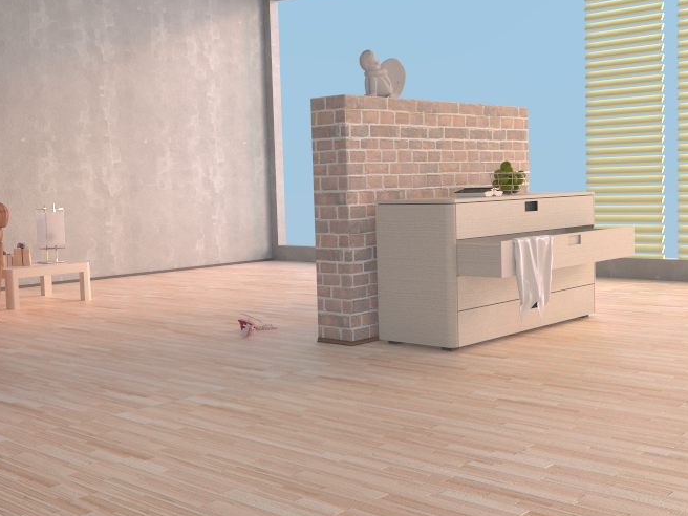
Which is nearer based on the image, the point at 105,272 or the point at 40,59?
the point at 40,59

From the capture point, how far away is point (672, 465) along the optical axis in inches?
86.9

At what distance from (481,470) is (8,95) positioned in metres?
5.45

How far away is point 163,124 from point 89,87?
0.71 metres

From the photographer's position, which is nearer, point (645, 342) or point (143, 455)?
point (143, 455)

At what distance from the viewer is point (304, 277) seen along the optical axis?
6894 mm

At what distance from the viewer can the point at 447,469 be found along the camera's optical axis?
2231 millimetres

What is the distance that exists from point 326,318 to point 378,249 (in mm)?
383

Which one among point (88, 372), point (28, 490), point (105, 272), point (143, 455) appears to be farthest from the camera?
point (105, 272)

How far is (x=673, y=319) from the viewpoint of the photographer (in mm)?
4398

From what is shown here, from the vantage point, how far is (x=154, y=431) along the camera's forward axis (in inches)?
105

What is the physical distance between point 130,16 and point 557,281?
4.54 m

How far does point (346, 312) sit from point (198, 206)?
4193 millimetres

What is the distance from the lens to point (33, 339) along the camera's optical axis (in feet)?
14.4

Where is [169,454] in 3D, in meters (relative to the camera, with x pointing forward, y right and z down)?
(2.43, -0.46, 0.51)

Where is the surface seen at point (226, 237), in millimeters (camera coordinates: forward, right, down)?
(8128, -1031, -178)

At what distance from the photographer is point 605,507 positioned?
6.38ft

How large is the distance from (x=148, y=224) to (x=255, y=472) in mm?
5518

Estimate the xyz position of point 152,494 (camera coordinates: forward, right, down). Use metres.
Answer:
(2.11, -0.43, 0.54)

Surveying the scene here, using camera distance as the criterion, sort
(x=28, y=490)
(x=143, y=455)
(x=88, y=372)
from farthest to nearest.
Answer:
1. (x=88, y=372)
2. (x=143, y=455)
3. (x=28, y=490)

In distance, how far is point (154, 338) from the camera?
4310 millimetres

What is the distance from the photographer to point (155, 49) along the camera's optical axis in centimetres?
753

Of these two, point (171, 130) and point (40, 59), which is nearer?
point (40, 59)
